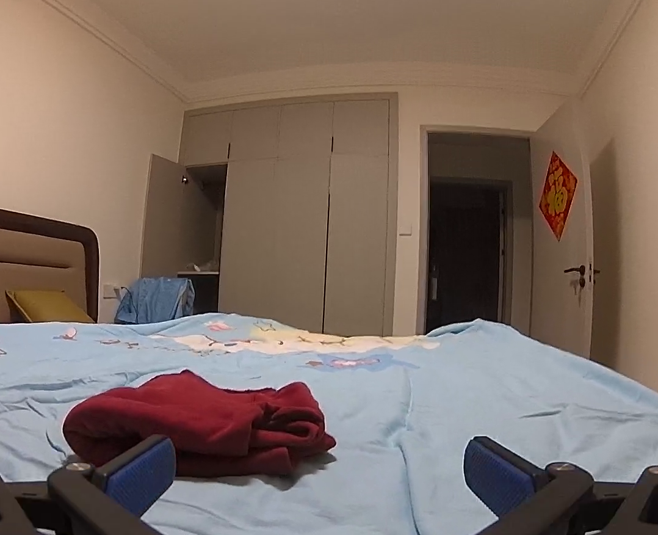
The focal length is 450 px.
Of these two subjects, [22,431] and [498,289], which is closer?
[22,431]

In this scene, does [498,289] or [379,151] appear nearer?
[379,151]

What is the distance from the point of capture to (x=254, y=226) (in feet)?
11.077

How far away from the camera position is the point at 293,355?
1.194 meters

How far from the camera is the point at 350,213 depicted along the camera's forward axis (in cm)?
324.8

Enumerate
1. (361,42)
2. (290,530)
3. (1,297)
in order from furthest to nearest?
(361,42) → (1,297) → (290,530)

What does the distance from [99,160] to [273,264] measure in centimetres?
146.0

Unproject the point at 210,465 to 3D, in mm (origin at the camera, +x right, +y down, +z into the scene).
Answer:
(-98, 161, 340)

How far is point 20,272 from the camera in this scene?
1821 mm

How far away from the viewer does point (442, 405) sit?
2.000 ft

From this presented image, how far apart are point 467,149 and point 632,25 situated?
222.2 cm

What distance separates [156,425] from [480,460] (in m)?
0.303

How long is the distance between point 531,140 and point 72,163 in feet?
10.186

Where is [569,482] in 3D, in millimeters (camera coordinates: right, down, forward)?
(51, 43, 77)

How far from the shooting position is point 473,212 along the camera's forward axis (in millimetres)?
4588

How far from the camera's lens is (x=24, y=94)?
6.581 feet

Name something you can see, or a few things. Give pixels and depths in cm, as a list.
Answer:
- light blue bedspread (497, 396): 64.4 cm
- dark red garment (204, 425): 34.7 cm

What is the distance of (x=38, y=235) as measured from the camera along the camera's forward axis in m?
1.982
